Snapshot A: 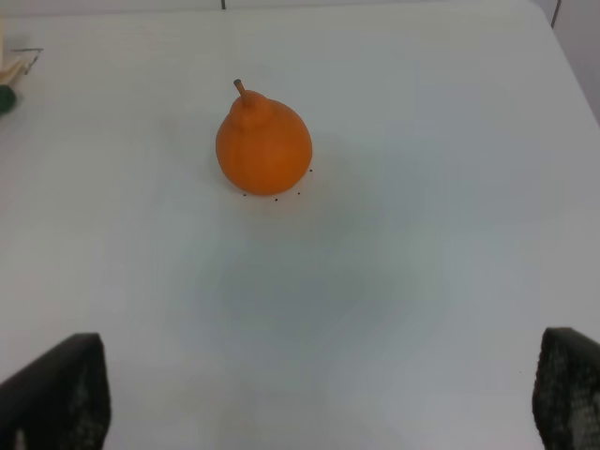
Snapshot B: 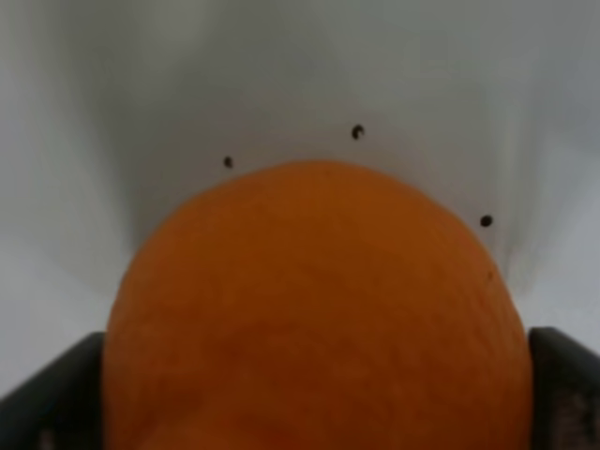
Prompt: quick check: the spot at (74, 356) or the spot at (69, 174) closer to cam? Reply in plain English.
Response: It looks like the spot at (74, 356) is nearer.

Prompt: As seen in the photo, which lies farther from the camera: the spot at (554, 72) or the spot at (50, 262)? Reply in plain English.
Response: the spot at (50, 262)

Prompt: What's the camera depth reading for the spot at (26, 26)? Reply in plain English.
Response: The camera is 13.4 cm from the spot at (26, 26).

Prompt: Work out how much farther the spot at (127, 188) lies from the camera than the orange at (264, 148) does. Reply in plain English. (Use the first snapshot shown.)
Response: 7.7 cm farther.

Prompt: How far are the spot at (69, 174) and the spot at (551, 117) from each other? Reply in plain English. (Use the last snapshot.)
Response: Somewhere around 11.6 cm.

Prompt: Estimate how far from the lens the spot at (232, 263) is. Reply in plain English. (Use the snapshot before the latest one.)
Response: About 46.3 cm from the camera.

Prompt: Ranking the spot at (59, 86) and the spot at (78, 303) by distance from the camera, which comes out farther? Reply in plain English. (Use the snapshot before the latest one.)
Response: It's the spot at (59, 86).

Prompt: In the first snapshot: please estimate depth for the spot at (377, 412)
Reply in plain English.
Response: I'd estimate 37.5 cm.

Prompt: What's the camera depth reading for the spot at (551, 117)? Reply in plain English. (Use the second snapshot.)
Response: It's about 12.9 cm away.

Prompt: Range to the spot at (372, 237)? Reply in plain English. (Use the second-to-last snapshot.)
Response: About 47.1 cm from the camera.

